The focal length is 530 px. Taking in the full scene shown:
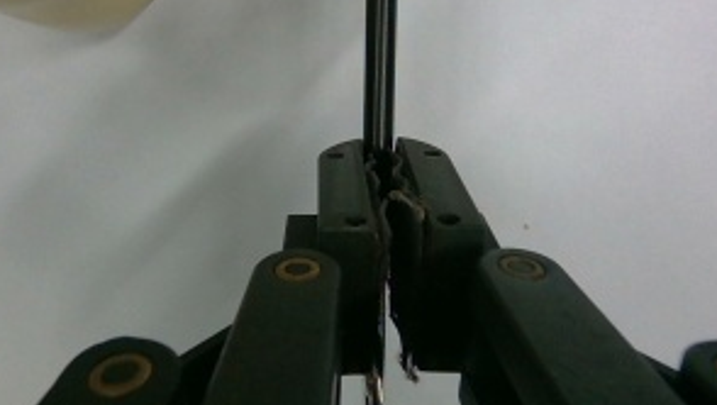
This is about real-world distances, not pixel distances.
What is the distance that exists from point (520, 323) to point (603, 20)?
0.362ft

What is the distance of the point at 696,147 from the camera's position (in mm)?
146

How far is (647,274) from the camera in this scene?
0.495 ft

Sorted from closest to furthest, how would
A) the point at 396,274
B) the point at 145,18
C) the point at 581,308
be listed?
the point at 581,308 → the point at 396,274 → the point at 145,18

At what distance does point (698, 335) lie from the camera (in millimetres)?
154

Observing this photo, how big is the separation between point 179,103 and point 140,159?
20 mm

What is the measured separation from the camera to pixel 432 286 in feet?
0.26

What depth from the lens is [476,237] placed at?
7.8cm

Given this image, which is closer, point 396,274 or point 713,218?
point 396,274

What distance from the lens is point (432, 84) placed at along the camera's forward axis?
143 millimetres

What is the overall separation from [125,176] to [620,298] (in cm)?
14.2

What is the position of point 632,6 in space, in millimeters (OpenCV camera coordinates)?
(72, -52, 140)

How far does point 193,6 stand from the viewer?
13.9cm

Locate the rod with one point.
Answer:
(379, 10)

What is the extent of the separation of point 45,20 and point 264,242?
0.254 feet

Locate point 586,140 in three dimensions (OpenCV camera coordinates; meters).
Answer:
(0.061, -0.017, 0.145)

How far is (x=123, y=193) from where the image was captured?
0.15 m

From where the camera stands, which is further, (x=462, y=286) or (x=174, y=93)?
(x=174, y=93)
